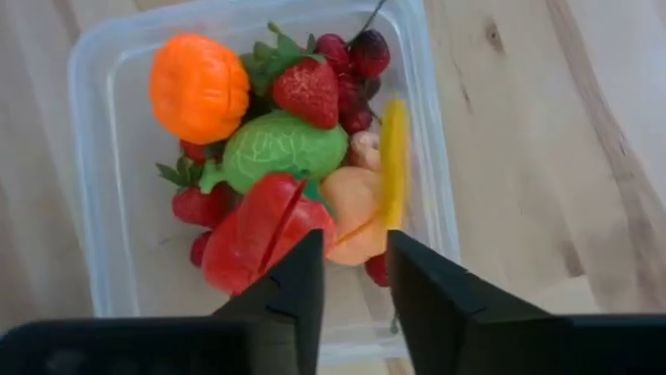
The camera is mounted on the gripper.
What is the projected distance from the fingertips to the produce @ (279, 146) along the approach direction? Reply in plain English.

In the gripper's forward direction, the gap from the tips to the produce @ (279, 146) measures 6.4 cm.

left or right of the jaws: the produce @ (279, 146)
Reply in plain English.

The produce @ (279, 146) is positioned to the gripper's left.

